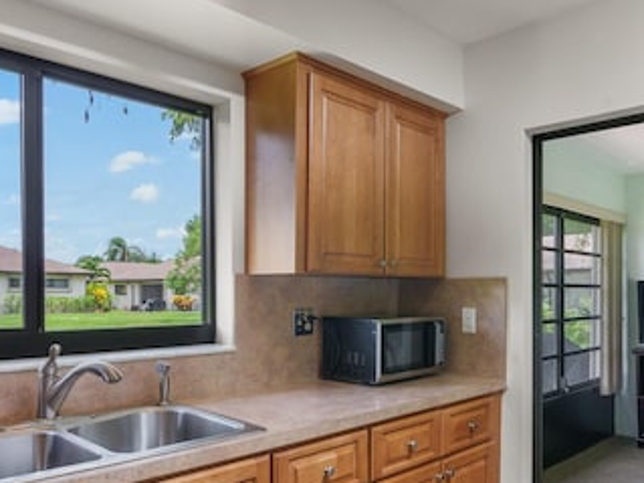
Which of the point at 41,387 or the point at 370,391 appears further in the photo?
the point at 370,391

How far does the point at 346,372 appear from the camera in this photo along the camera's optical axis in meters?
2.57

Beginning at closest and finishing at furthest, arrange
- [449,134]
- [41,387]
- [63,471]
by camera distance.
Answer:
[63,471]
[41,387]
[449,134]

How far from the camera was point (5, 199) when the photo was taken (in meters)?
2.11

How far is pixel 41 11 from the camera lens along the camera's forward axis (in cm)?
207

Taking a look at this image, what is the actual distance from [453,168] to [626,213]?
1.82 metres

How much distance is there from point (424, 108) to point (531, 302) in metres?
1.05

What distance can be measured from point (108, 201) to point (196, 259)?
418mm

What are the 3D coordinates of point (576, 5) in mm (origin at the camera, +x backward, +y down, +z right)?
(-2455, -989, 1080)

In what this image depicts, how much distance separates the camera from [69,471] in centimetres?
137

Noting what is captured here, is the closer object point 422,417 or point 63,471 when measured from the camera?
point 63,471

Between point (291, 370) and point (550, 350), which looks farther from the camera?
point (550, 350)

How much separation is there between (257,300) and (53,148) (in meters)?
0.94

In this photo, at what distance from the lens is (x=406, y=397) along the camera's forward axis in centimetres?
219

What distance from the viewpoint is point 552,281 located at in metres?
3.28

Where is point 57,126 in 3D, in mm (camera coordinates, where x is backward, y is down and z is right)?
(-2240, -397, -924)

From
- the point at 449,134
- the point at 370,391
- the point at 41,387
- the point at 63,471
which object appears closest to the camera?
the point at 63,471

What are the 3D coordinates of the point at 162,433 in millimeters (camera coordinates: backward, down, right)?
(-2053, 675, -548)

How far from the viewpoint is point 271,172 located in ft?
7.82

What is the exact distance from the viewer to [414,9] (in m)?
2.56

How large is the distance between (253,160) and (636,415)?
11.6 feet

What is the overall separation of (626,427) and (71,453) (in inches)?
160

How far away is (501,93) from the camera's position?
8.90 feet
